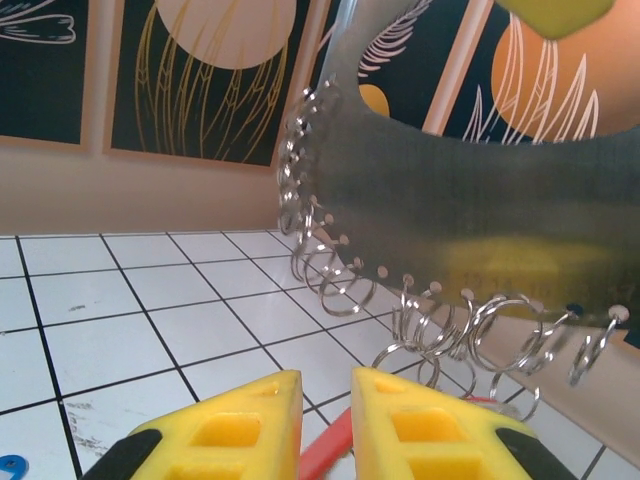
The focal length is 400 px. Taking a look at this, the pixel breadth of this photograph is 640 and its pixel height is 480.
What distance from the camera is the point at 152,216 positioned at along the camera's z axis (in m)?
0.703

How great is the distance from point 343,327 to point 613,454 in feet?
1.133

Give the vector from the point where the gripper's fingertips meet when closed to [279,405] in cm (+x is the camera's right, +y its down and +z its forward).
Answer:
(-0.9, -0.5, -2.1)

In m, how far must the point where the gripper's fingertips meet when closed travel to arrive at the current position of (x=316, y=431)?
0.307

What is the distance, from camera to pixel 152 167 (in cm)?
67.4

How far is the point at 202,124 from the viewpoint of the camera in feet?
2.295

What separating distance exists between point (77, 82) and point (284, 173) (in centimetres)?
57.6

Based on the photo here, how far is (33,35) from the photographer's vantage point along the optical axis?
0.506 m

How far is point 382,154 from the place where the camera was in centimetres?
12.1

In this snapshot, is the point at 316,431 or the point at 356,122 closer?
the point at 356,122

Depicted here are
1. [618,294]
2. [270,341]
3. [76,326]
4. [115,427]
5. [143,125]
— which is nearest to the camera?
[618,294]

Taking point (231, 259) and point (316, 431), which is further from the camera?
point (231, 259)

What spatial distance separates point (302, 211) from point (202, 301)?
409 mm

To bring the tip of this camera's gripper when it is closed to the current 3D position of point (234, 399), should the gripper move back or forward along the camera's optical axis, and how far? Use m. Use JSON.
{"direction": "back", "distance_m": 0.018}

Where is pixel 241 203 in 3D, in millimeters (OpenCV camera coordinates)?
(-161, -84, 814)

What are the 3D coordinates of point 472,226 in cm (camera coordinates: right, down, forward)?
(4.3, -0.5, 11.1)

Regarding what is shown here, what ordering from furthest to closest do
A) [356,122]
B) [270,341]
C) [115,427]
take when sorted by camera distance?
[270,341] → [115,427] → [356,122]

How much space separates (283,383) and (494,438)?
1.59 inches

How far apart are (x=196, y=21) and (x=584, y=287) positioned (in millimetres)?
689

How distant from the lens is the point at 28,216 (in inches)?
22.95

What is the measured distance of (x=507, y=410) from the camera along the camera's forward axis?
1.468 ft

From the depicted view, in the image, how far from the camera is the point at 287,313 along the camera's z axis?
21.17 inches

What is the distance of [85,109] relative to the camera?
1.895ft

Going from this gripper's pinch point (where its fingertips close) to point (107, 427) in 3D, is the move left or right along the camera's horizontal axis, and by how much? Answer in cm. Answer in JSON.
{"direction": "left", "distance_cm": 17.1}

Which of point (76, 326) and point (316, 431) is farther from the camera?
point (76, 326)

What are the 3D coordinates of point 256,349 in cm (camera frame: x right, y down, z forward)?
(-7.2, 12.0, 44.9)

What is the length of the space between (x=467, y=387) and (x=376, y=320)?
15.2 centimetres
